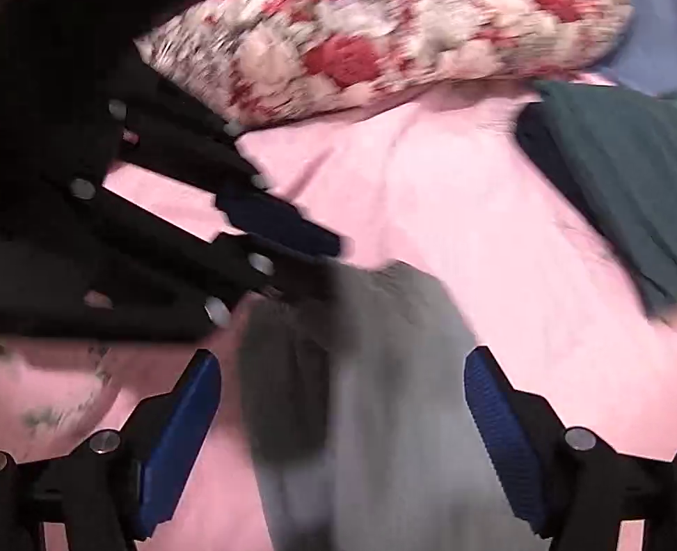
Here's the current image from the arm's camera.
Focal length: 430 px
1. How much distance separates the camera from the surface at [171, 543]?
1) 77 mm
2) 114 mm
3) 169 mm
3
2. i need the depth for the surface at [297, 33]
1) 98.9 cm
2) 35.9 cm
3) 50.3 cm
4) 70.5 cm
2
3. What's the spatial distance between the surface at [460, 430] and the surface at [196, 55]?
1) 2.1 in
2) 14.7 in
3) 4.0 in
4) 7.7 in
2
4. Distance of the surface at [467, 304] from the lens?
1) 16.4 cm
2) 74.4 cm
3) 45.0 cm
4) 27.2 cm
4
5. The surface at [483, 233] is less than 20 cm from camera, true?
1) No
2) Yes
1
